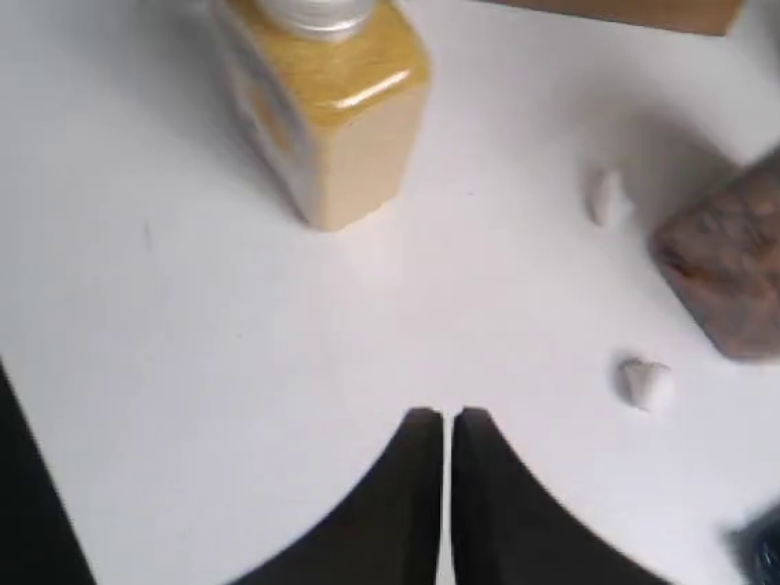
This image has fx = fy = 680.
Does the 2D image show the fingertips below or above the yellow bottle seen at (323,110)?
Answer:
Below
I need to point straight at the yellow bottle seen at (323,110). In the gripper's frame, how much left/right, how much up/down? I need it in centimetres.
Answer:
Left 4.1cm, then up 5.3cm
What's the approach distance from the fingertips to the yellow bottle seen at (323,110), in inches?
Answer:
Around 6.0in
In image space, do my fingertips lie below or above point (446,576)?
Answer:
Above
